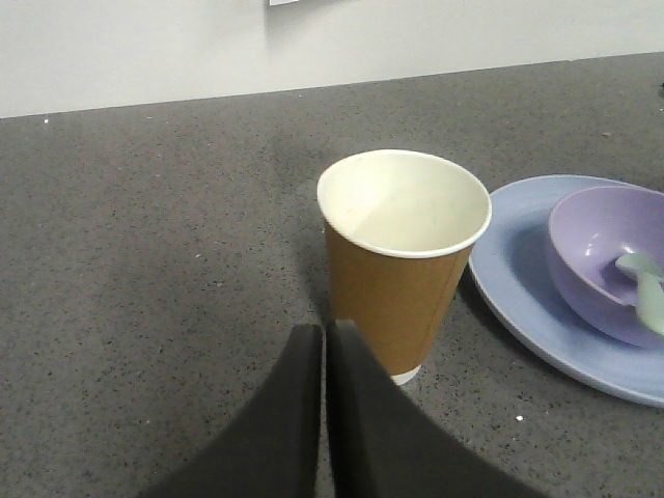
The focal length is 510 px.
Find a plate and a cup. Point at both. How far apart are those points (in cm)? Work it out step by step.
Plate: at (519, 301), depth: about 35.4 cm
Cup: at (399, 281), depth: about 24.6 cm
Offset across the image: about 10.2 cm
Depth offset = 35.4 - 24.6 = 10.8 cm
Distance = sqrt(offset across the image^2 + depth offset^2) = sqrt(10.2^2 + 10.8^2) = 14.9 cm
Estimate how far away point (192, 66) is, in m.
0.595
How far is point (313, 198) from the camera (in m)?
0.460
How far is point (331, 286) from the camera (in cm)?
29.7
